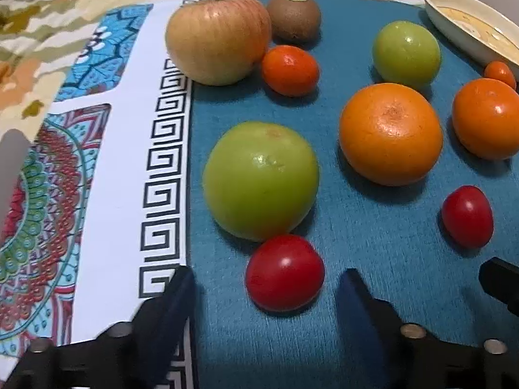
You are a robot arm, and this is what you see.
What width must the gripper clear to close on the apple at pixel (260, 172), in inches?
1.9 in
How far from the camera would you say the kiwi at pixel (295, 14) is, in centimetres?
21.0 cm
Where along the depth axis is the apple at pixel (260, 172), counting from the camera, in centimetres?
11.5 cm
